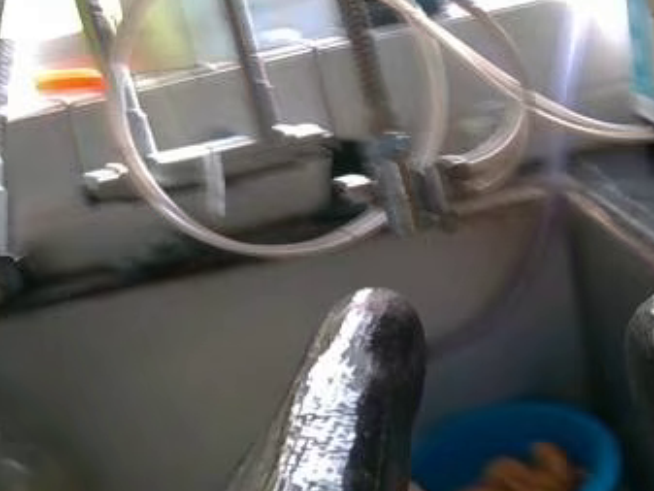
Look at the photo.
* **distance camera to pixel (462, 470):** 58.9cm.
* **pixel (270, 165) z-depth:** 58.5cm.
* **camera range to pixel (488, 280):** 58.5cm.
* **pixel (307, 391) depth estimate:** 7.3cm.
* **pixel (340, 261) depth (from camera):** 58.5cm.
